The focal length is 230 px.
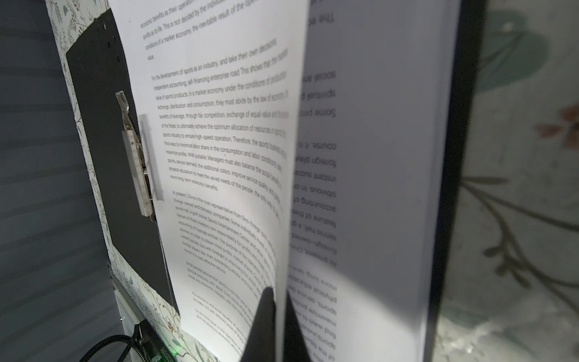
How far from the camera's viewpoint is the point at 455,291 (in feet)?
0.274

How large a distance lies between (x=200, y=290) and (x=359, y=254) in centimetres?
16.8

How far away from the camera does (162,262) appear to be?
10.11 inches

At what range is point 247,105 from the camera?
111mm

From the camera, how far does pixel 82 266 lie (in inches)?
18.99

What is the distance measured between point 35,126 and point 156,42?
43.8 cm

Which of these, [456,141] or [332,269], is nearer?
[456,141]

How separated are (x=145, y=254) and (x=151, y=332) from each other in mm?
180

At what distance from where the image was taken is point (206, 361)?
257mm

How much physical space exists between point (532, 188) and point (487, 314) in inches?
1.65

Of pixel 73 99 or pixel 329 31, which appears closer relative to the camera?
pixel 329 31

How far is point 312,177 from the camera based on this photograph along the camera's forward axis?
10.2 cm

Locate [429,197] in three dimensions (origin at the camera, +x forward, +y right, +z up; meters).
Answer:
(0.077, 0.046, -0.005)

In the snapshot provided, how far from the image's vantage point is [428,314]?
9.0 cm

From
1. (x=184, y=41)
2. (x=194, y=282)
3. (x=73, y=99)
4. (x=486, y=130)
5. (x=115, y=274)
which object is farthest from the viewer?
(x=115, y=274)

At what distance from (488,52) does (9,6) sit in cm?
62.1

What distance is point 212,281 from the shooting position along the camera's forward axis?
190 millimetres

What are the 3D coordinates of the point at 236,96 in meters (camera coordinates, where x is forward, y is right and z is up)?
(0.114, -0.027, 0.041)

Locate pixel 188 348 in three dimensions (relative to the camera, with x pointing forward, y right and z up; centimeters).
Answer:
(28.5, -12.7, -19.5)

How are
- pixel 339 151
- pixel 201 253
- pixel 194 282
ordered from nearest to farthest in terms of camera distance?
pixel 339 151 → pixel 201 253 → pixel 194 282

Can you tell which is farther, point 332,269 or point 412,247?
point 332,269

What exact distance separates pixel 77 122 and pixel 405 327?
528mm

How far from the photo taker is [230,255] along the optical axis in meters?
0.160
